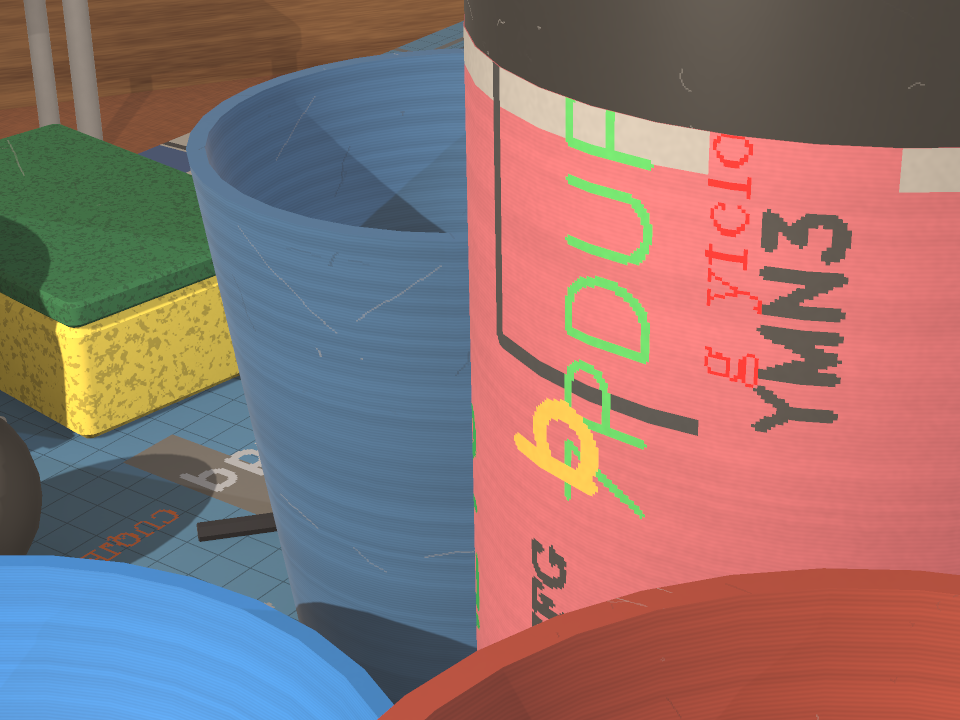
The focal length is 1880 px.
How far does the sponge located at [103, 283] lie from the point of view of this shot?
A: 159.8 cm
B: 81.1 cm
C: 41.1 cm
C: 41.1 cm
From the camera, how far is the surface at [504, 410]?
A: 10.8 cm
B: 30.2 cm
C: 50.4 cm
D: 18.1 cm
D: 18.1 cm
Order the surface at [434, 637] and the surface at [469, 107] by distance to the camera: which is closest?
A: the surface at [434, 637]
B: the surface at [469, 107]
B: the surface at [469, 107]
how far away is the sponge located at [103, 283] from the surface at [699, 7]
A: 28.3 cm
B: 55.6 cm
A: 28.3 cm
From this vantage point, how far off is the surface at [699, 7]?
A: 14.6 cm
B: 26.3 cm
C: 47.2 cm
A: 14.6 cm
please estimate depth for the surface at [845, 514]
A: 16.1 cm
B: 4.2 cm
C: 8.2 cm
A: 16.1 cm
Give an estimate of the distance between the surface at [434, 637] and the surface at [909, 331].
A: 2.5 cm
B: 16.4 cm
C: 8.8 cm
D: 4.7 cm
B: 16.4 cm
What's the range from the camera to the surface at [851, 408]?
A: 9.9 cm
B: 15.6 cm
B: 15.6 cm
